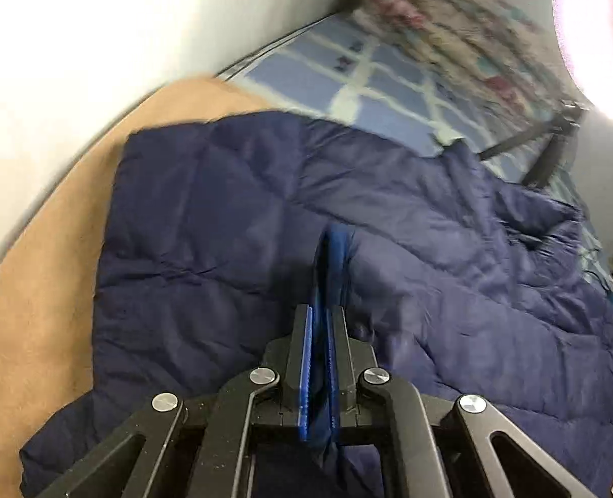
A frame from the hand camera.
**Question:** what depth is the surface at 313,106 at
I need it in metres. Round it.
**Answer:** I'd say 0.33 metres.

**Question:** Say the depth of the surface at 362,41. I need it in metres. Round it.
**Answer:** Roughly 0.58 metres from the viewpoint.

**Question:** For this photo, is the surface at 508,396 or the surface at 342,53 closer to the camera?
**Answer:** The nearer one is the surface at 508,396.

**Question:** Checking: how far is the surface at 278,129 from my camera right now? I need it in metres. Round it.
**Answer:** Roughly 0.23 metres from the viewpoint.

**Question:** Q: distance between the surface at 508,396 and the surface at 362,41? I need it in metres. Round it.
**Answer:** Looks like 0.70 metres.

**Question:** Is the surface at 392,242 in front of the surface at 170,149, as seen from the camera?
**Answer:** no

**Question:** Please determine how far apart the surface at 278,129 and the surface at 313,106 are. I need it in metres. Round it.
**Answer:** I'd say 0.12 metres.

